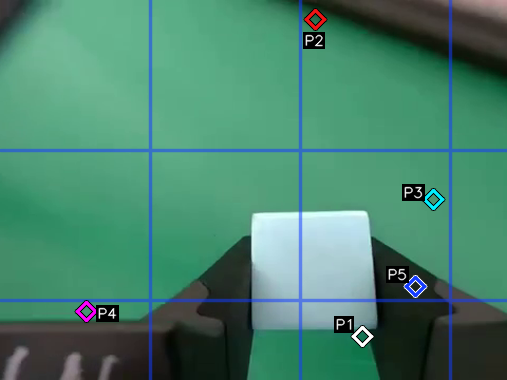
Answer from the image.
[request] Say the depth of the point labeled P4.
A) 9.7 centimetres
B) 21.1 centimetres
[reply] B
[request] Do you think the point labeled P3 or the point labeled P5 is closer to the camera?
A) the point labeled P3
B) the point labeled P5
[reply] B
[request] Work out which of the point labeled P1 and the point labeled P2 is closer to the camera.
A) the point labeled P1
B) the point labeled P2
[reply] A
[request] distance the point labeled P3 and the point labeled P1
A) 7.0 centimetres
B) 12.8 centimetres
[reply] A
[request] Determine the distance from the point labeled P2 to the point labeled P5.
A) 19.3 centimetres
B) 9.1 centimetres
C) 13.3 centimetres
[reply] A
